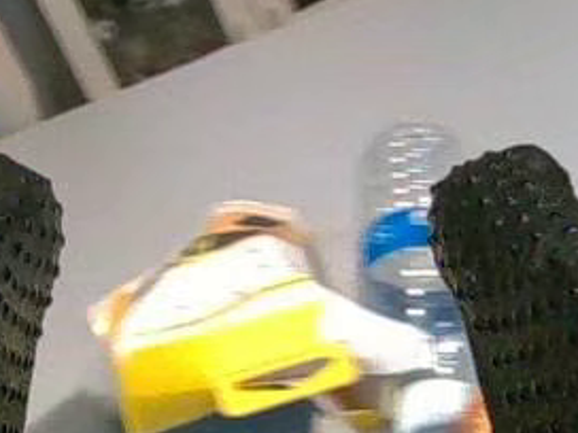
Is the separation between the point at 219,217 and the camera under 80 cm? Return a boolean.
True
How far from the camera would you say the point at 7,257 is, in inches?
Around 3.1 in
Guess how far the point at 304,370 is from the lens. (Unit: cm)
Around 28.9 cm
